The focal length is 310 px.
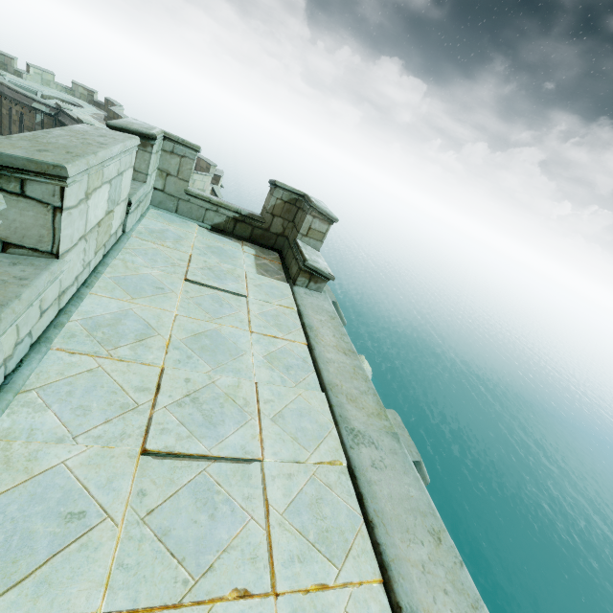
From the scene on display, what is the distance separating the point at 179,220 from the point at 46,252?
359 centimetres

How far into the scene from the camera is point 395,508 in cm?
264

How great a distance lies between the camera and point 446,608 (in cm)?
215

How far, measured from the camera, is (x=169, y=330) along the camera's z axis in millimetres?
3295

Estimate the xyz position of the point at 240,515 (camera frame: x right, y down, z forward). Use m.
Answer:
(-0.46, 1.46, 2.14)

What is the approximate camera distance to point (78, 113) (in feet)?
93.5

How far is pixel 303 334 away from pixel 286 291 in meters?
1.17

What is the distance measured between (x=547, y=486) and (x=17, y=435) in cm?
7426

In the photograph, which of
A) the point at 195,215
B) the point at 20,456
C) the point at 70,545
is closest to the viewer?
the point at 70,545

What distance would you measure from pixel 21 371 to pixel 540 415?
101487 mm

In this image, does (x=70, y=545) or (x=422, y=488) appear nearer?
(x=70, y=545)

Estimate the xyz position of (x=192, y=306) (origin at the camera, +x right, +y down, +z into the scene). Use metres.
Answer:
(-1.46, -0.01, 3.90)

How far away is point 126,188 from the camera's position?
404 cm

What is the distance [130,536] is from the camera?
1796 mm

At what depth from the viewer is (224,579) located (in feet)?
5.96

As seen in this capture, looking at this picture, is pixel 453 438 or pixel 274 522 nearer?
pixel 274 522

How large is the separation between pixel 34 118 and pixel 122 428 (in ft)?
123

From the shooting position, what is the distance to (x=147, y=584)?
1663 mm

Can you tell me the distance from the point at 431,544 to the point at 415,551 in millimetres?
204

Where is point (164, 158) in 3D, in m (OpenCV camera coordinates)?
(-2.54, -2.64, 5.48)

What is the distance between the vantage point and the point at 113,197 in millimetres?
3559

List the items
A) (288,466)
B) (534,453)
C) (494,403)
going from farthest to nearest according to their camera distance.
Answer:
1. (494,403)
2. (534,453)
3. (288,466)

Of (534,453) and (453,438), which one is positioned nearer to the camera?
(453,438)
